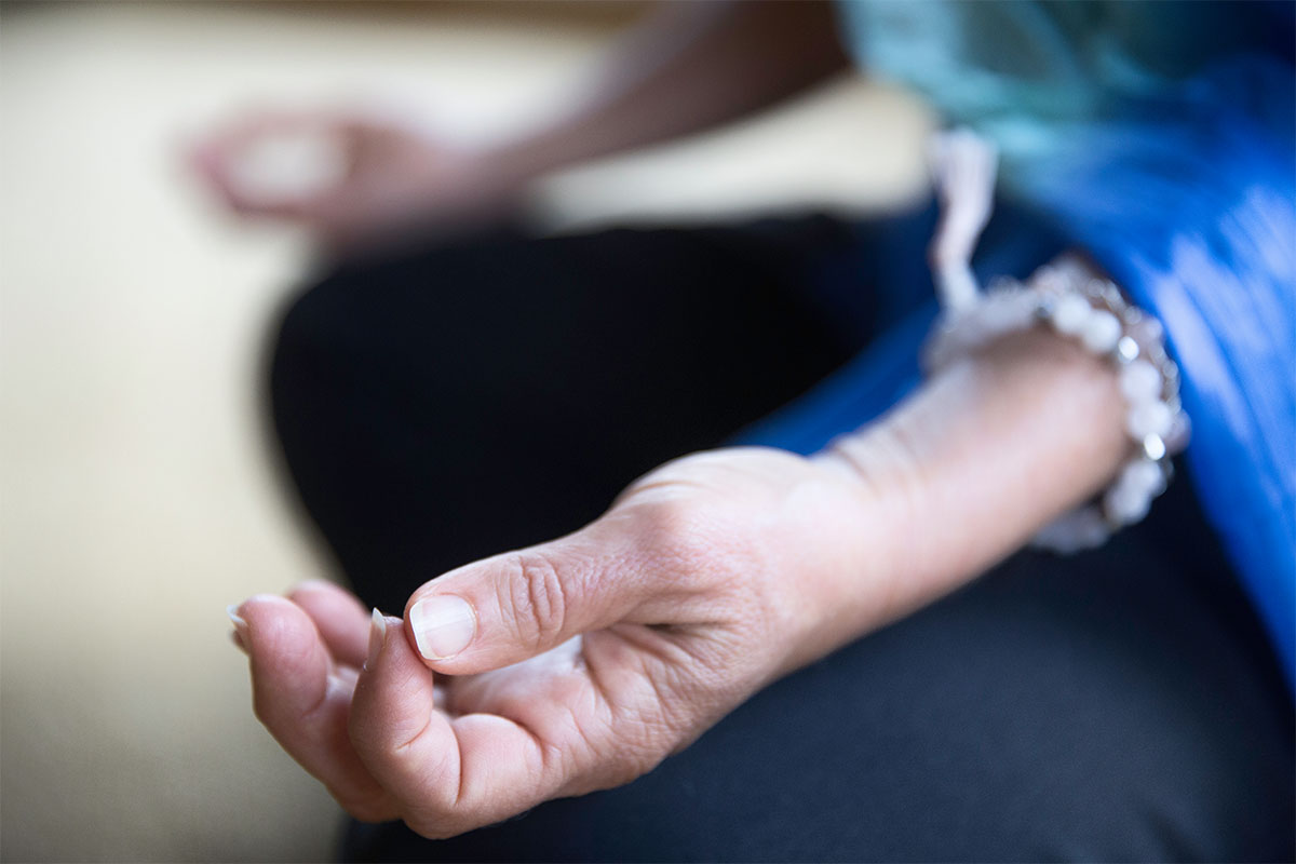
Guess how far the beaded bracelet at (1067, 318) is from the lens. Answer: ~31.5 centimetres
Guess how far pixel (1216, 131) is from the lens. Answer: ~34.0 centimetres
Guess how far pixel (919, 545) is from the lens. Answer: ~30.4 centimetres
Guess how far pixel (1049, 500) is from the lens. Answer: ~31.7 centimetres
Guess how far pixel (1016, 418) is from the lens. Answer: ~31.3 centimetres
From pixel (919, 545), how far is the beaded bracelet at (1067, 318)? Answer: ~6.1 centimetres
